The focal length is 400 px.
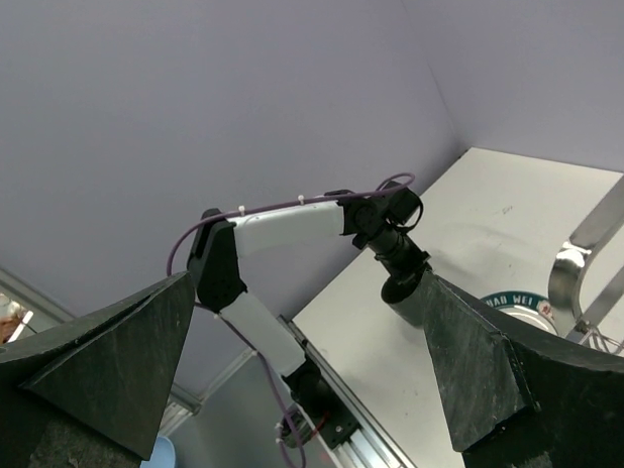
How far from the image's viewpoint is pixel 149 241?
82.6 cm

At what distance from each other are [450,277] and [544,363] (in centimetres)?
81.9

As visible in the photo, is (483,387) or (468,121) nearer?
(483,387)

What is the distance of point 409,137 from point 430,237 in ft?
0.95

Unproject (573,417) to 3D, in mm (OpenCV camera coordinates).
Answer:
(39, 28, 58)

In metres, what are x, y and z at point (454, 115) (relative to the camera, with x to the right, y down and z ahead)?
(0.395, -0.329, 1.085)

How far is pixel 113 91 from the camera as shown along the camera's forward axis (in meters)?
0.71

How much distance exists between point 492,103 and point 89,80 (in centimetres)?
86.2

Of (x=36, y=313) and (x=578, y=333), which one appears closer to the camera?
(x=578, y=333)

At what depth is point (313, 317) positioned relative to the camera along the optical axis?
3.234 ft

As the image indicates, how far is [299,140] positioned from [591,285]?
64.4 centimetres

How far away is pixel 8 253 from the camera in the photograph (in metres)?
0.71

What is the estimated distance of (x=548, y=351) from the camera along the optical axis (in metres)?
0.07

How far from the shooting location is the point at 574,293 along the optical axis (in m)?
0.27

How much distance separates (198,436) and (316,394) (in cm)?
36.7

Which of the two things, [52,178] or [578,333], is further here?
[52,178]

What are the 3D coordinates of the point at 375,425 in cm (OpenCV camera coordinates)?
(11.3, 34.2, 70.5)

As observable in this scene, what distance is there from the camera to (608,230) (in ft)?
0.89

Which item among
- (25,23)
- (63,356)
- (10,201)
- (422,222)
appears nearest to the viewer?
(63,356)

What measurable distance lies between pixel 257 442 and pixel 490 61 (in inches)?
37.59

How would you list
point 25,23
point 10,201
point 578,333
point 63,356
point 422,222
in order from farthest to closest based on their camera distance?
point 422,222, point 10,201, point 25,23, point 578,333, point 63,356

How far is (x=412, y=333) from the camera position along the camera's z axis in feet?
2.61

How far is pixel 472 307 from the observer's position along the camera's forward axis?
4.13 inches
